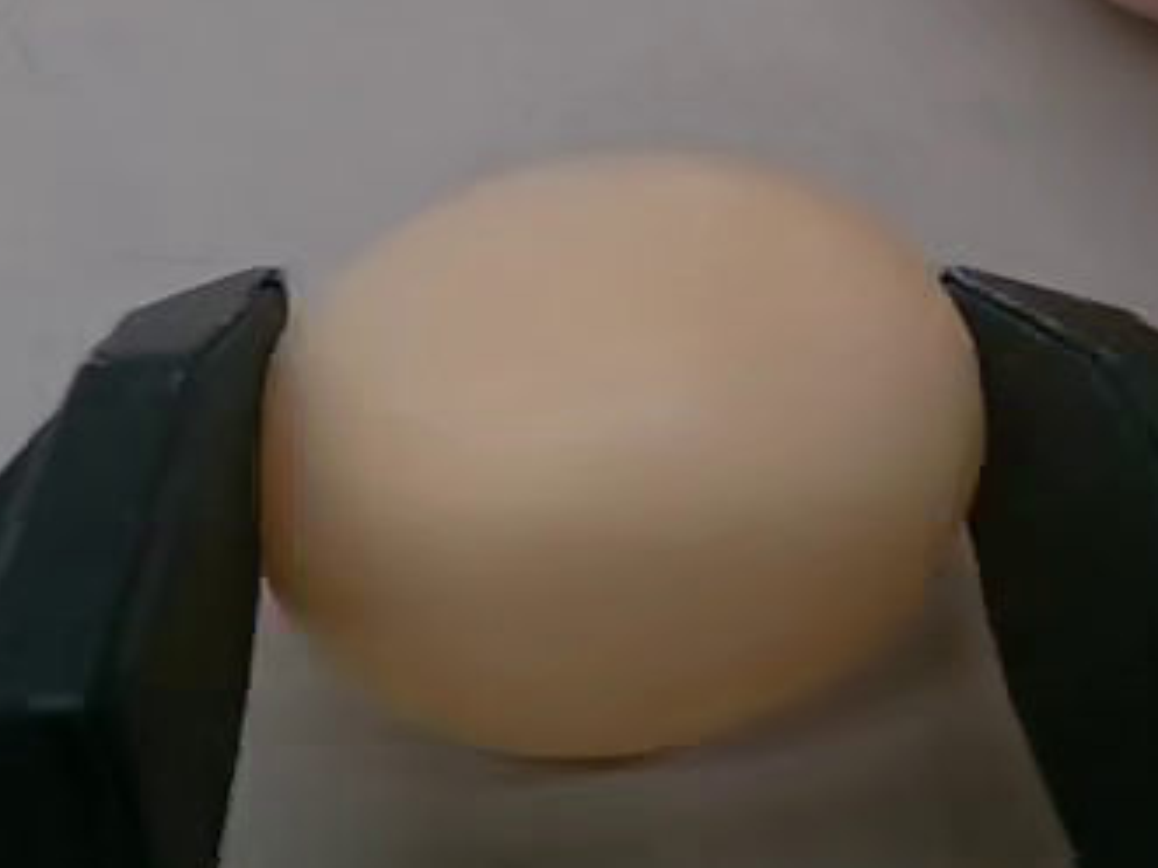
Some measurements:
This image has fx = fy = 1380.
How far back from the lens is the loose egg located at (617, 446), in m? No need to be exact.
Roughly 0.08 m
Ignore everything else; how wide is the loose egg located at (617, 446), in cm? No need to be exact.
Roughly 5 cm
